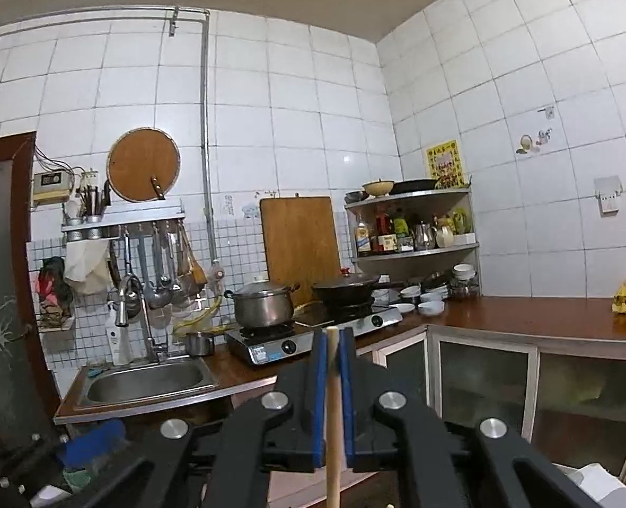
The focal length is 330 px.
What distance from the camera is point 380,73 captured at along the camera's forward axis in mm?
2174

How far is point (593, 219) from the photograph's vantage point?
1.098 meters

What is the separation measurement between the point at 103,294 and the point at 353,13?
7.410ft

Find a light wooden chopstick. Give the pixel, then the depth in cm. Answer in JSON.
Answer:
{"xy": [333, 455], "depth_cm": 10.1}

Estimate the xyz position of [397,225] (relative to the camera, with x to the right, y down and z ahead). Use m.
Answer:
(0.488, -0.162, 1.839)

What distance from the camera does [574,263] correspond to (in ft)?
3.968

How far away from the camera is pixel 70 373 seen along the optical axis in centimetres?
112.9

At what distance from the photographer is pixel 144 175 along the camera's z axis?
1.353 meters

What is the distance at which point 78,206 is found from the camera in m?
1.156

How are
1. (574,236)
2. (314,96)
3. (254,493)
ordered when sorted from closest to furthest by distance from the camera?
1. (254,493)
2. (574,236)
3. (314,96)

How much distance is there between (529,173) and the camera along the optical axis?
1375 millimetres

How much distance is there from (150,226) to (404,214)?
1.405m

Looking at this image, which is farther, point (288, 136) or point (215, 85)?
point (288, 136)

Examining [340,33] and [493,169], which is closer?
[493,169]

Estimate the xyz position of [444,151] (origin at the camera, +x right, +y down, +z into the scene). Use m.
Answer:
(0.807, -0.638, 1.836)

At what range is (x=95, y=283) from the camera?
3.715 feet

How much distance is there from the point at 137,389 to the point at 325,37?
233.3 cm

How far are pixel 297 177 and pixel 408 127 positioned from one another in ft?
2.981
